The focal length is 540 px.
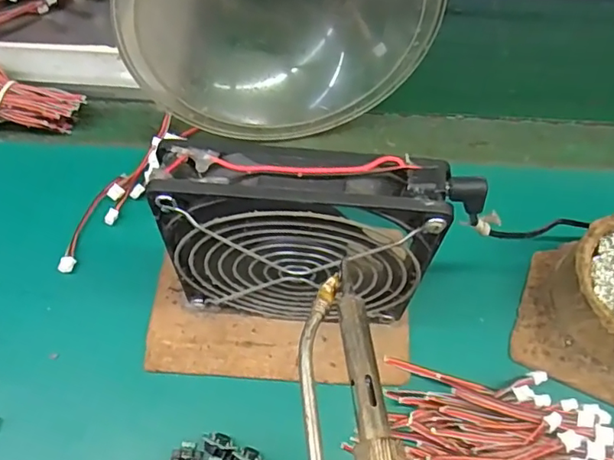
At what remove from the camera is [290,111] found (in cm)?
35.7

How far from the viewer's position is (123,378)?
29.0 cm

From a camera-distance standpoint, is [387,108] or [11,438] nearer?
[11,438]

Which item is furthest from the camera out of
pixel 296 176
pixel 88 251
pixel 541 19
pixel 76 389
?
pixel 541 19

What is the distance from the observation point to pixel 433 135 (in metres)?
0.382

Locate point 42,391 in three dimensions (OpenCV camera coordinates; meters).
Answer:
(-0.141, 0.086, 0.286)

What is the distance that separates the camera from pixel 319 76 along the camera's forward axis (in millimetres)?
361

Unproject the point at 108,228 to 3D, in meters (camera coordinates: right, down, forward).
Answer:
(-0.122, -0.001, 0.331)

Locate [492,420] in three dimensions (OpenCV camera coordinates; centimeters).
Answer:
(9.3, 9.6, 27.3)

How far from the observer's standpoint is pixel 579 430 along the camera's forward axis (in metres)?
0.264

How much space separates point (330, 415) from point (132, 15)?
0.232 m

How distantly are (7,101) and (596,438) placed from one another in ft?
1.279

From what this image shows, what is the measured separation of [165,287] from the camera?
31.3 centimetres

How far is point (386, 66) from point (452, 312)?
15.4 cm

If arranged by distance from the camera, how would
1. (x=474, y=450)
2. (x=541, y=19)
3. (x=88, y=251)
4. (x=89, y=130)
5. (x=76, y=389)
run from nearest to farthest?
(x=474, y=450), (x=76, y=389), (x=88, y=251), (x=89, y=130), (x=541, y=19)

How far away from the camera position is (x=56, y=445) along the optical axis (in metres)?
0.272

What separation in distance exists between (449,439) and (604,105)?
0.283 meters

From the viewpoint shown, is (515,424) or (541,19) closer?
(515,424)

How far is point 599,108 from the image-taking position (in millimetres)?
403

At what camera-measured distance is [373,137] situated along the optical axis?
38.0 cm

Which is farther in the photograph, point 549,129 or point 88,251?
point 549,129

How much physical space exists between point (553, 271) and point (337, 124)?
16.5 centimetres

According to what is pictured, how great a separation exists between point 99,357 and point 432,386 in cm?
18.2
